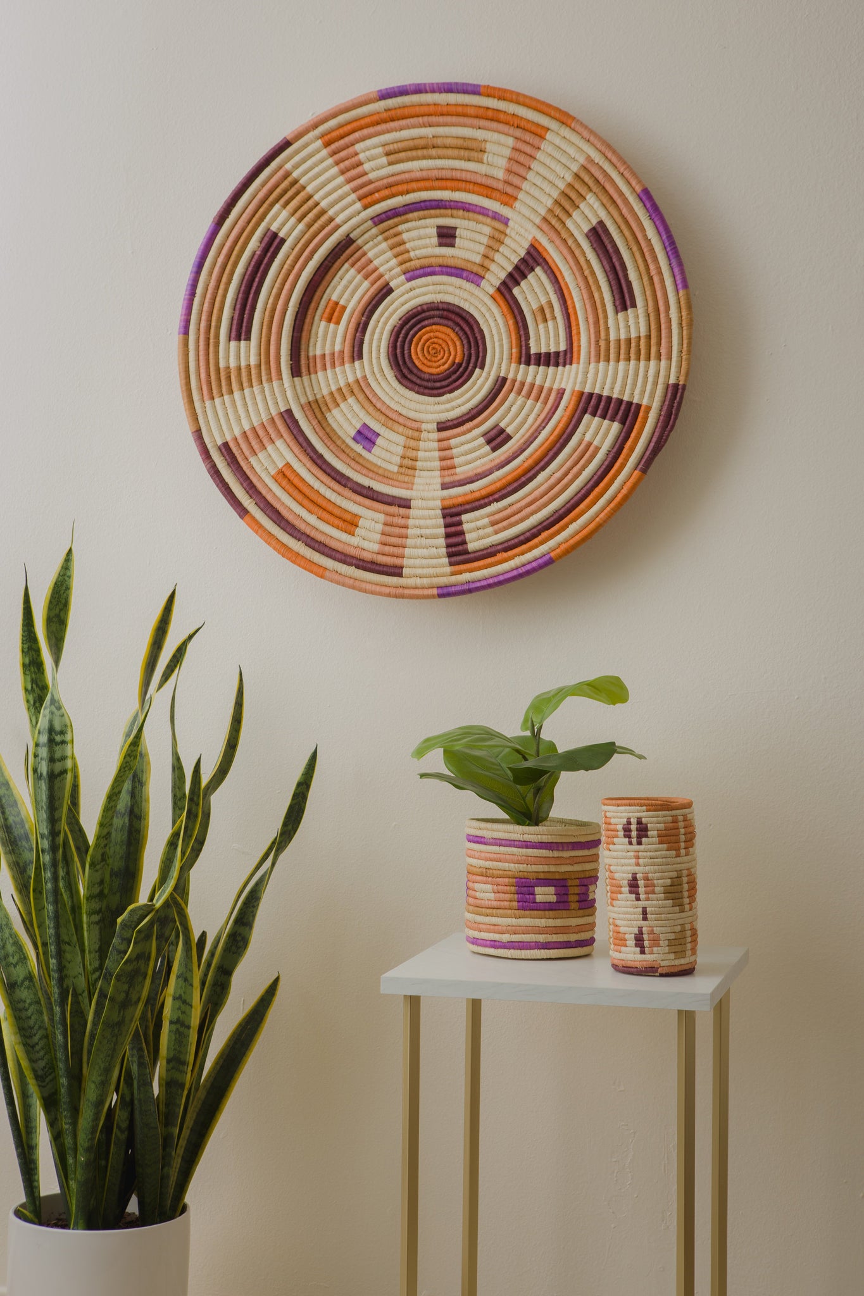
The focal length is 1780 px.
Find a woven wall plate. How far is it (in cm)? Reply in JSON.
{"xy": [433, 340], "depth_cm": 206.0}
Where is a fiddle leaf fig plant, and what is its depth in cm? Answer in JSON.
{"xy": [522, 753], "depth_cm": 181.2}
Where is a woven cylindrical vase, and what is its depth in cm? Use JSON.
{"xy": [651, 884], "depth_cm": 174.0}
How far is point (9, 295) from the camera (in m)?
2.206
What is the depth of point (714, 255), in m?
2.012
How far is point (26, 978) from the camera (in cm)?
186.4
